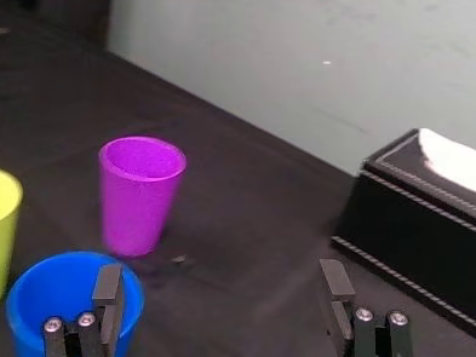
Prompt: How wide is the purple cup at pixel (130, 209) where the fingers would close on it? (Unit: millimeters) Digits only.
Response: 55

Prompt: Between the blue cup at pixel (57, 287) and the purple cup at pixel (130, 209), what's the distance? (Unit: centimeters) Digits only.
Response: 9.5

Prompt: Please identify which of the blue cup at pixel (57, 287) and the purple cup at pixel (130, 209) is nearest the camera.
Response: blue cup

